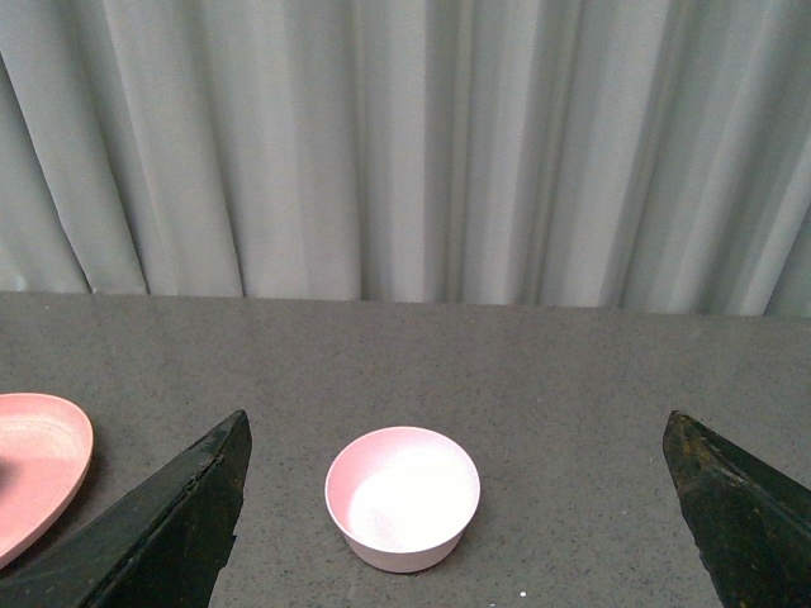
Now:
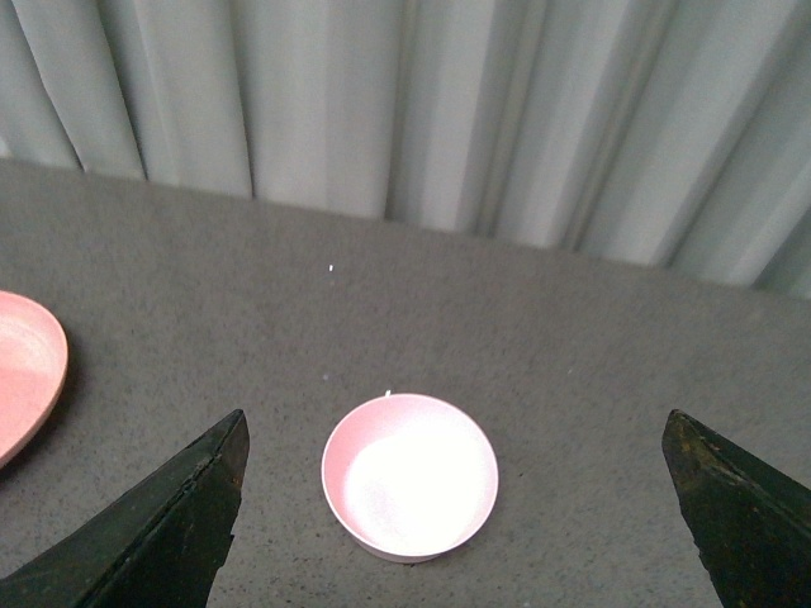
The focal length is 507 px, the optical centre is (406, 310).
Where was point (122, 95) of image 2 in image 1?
[126, 224]
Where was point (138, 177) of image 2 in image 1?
[141, 292]
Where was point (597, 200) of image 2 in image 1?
[542, 258]
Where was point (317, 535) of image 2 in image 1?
[328, 561]
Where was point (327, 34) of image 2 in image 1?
[295, 153]
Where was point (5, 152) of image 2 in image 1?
[24, 286]
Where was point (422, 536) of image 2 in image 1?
[422, 548]
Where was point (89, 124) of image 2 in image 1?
[98, 251]
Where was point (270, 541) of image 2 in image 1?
[286, 571]
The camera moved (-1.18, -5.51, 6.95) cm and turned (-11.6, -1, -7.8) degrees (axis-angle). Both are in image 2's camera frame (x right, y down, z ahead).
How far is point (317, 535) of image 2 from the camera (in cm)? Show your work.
Same point in image 1: (328, 561)
Lens distortion: small
With the camera's turn undone = (328, 561) rotated by (11.6, 1, 7.8) degrees = (318, 432)
Parallax in y = 432 − 535 = -103 px
Pixels from centre = 432 − 310 = 122 px
Depth = (focal length × move down − pixels from centre × move ahead) ÷ parallax = (507 × (-5.51) − 122 × 6.95) ÷ (-103) = (-2793.57 − 847.9) ÷ (-103) = -3641.47 ÷ (-103) = 35.4 cm
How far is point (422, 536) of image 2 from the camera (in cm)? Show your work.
Same point in image 1: (422, 548)
Lens distortion: small
With the camera's turn undone = (422, 548) rotated by (11.6, 1, 7.8) degrees = (406, 433)
Parallax in y = 433 − 536 = -103 px
Pixels from centre = 433 − 310 = 123 px
Depth = (focal length × move down − pixels from centre × move ahead) ÷ parallax = (507 × (-5.51) − 123 × 6.95) ÷ (-103) = (-2793.57 − 854.85) ÷ (-103) = -3648.42 ÷ (-103) = 35.4 cm
